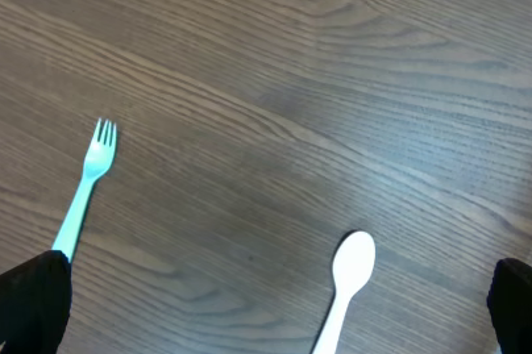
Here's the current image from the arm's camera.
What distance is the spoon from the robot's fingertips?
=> 11 inches
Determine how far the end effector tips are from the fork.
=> 13 inches
